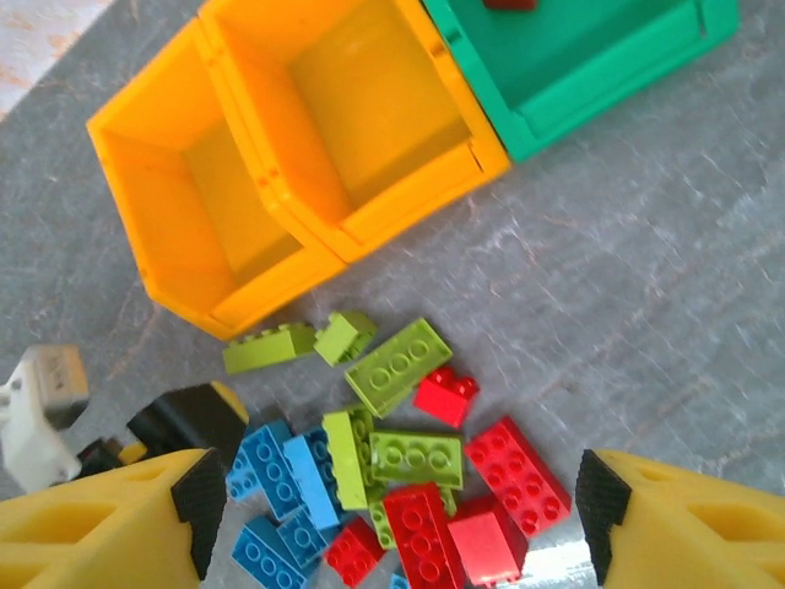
After the gripper moves 8 cm in its pointing direction, are the fingertips beyond the point level with the blue brick at (307, 453)? Reply YES or NO.
NO

To close up the space between the gripper and the small red studded plastic brick at (505, 459), which way should the gripper move sideways?
right

To reach the adjoining orange bin at (222, 263), which vertical direction in the picture must the blue brick at (307, 453) travel?
up

The adjoining orange bin at (222, 263) doesn't move. Which direction in the frame, up or down, does the small red studded plastic brick at (505, 459) have to travel to reach it?
up

Does the adjoining orange bin at (222, 263) appear to the left or to the right of the small red studded plastic brick at (505, 459) in the frame?
left

